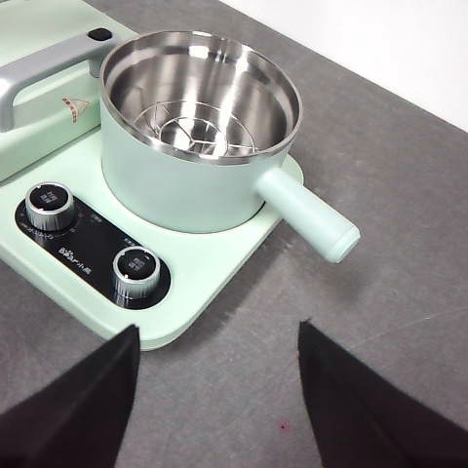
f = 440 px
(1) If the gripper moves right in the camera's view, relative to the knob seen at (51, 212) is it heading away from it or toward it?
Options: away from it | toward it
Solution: away from it
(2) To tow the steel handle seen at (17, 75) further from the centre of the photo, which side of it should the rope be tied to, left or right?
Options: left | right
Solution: left
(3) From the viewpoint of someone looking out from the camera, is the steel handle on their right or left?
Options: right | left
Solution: left
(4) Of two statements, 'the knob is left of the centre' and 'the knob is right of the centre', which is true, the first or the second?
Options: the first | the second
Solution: the first
